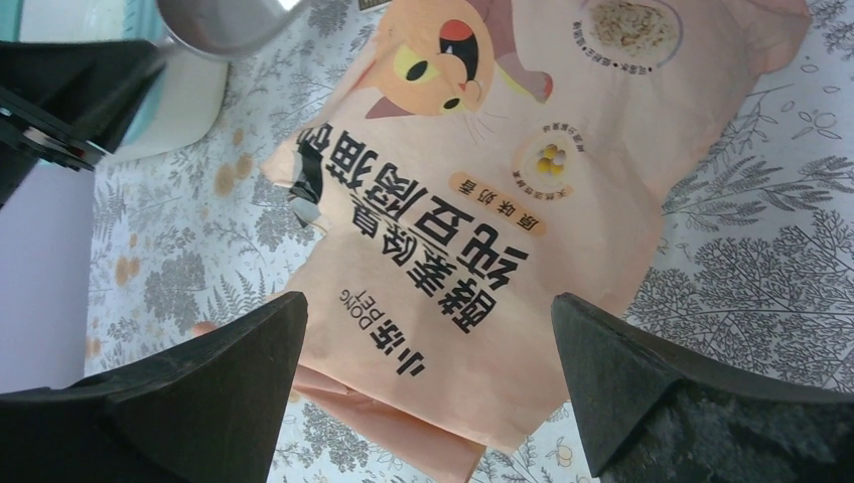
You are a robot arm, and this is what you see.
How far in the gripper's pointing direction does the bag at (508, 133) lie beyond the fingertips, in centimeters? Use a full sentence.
The forward distance from the fingertips along the tool axis to the bag at (508, 133) is 10.4 cm.
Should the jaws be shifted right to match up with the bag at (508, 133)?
yes
